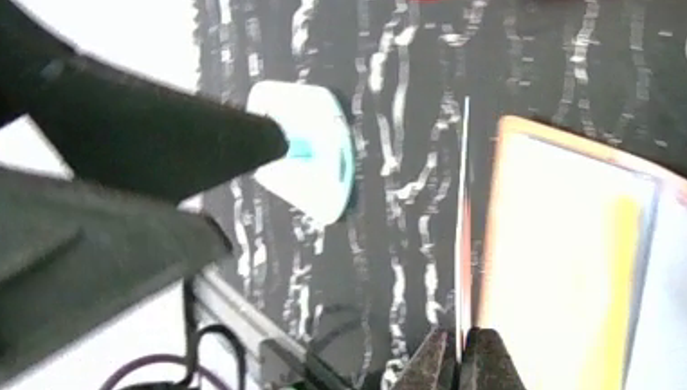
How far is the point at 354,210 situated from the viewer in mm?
448

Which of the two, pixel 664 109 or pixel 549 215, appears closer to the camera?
pixel 664 109

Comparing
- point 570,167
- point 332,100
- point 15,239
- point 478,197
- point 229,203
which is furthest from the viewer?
point 229,203

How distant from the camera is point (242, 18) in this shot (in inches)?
23.44

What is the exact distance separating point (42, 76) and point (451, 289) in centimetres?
18.3

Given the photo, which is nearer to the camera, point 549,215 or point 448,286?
point 549,215

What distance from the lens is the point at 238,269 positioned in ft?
2.17

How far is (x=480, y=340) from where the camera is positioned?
13.0 centimetres

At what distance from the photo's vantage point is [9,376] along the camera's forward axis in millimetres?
215

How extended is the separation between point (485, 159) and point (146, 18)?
0.49 meters

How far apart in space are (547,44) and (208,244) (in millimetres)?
149

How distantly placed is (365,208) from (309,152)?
0.07 metres

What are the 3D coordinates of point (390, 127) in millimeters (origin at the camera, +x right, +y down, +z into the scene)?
(25, -34, 401)

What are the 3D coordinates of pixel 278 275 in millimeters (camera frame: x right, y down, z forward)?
(-44, 58, 577)

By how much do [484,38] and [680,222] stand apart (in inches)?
5.22

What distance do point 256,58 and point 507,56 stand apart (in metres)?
0.30

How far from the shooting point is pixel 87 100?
29.3 centimetres

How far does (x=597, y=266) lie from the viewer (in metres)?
0.25

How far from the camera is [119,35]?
0.73 m

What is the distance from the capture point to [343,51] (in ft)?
1.47

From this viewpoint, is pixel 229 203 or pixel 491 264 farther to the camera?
pixel 229 203

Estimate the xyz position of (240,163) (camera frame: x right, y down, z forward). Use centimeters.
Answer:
(-3.5, -1.1, 29.4)

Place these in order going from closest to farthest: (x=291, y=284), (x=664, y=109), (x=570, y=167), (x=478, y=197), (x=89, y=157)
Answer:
(x=664, y=109) < (x=570, y=167) < (x=89, y=157) < (x=478, y=197) < (x=291, y=284)
